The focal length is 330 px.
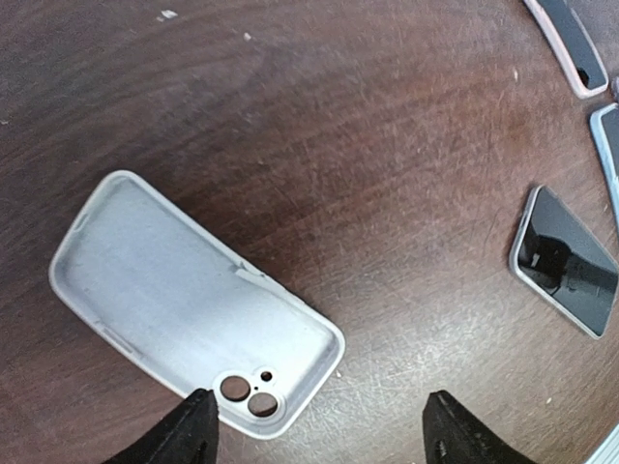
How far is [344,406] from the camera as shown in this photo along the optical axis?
0.170m

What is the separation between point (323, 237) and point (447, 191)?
8.1 cm

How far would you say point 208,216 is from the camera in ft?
0.516

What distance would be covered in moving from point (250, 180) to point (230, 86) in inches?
2.16

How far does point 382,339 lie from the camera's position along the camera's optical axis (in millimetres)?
174

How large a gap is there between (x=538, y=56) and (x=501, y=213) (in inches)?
6.32

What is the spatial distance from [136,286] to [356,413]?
139 millimetres

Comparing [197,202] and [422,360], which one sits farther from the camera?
[422,360]

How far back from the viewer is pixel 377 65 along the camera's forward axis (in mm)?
177

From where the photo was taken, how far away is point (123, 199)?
0.145 meters

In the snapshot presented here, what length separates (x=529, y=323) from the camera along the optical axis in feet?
0.647

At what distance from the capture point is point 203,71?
0.515ft

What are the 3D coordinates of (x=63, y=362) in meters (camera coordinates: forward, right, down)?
(0.138, -0.146, 0.069)

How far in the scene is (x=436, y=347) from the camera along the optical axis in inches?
7.12

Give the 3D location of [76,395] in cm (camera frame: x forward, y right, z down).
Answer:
(13.9, -14.0, 8.9)

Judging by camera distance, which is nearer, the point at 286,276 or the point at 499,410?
the point at 286,276

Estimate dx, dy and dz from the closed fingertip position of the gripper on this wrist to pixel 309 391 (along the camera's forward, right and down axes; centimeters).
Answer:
(6.5, -0.6, 2.5)

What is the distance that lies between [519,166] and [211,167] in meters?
0.202

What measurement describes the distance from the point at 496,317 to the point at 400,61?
17.7cm

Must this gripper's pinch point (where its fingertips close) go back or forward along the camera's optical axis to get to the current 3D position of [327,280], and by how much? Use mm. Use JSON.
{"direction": "forward", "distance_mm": 75}

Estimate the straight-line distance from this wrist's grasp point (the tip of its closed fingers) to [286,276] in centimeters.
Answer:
8.2

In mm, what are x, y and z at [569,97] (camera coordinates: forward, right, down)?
(214, 227, -131)

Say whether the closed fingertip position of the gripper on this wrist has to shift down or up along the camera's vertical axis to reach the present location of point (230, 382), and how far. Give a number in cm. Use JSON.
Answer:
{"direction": "down", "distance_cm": 2.1}

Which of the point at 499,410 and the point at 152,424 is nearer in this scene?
the point at 152,424

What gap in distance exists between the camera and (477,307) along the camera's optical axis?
187 millimetres
